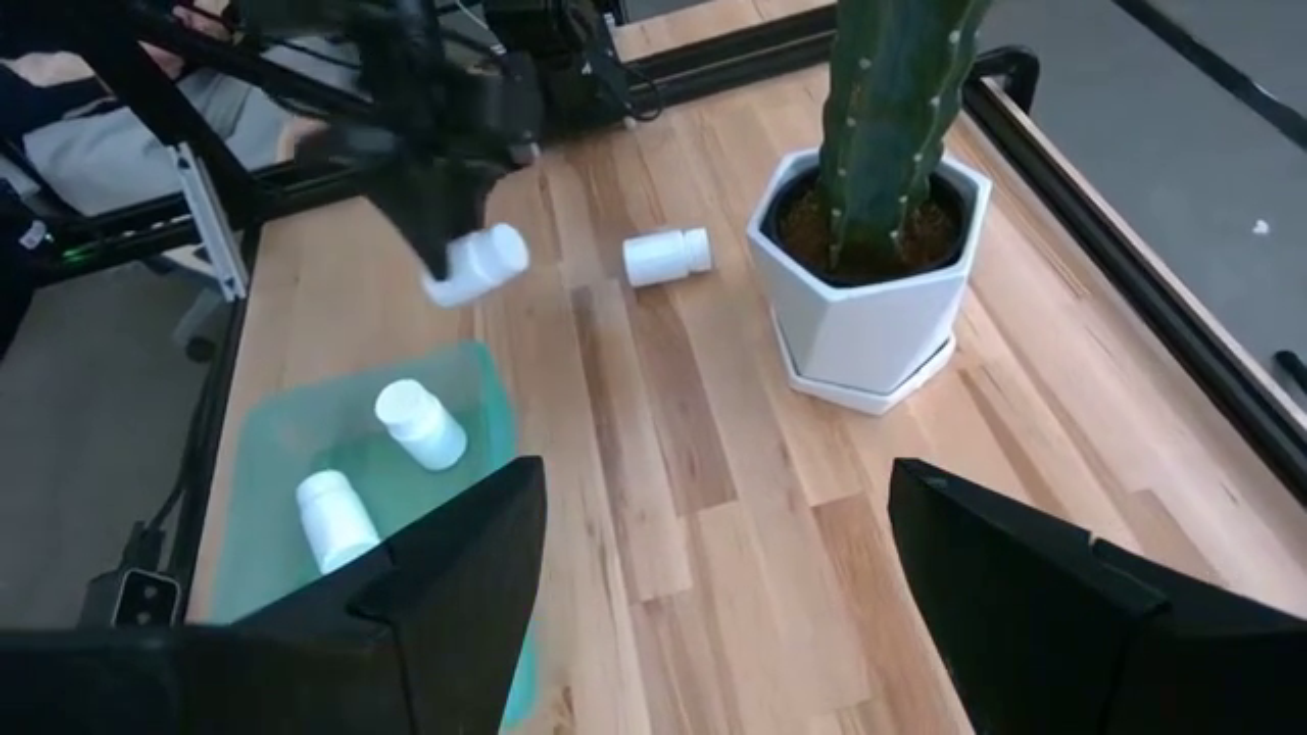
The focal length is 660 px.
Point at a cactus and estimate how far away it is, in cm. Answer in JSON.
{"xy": [905, 39], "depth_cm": 28.3}
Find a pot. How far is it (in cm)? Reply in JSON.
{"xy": [864, 335], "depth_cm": 39.5}
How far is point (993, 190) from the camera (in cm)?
56.8
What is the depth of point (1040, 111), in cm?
180.9
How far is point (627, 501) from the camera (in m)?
0.465
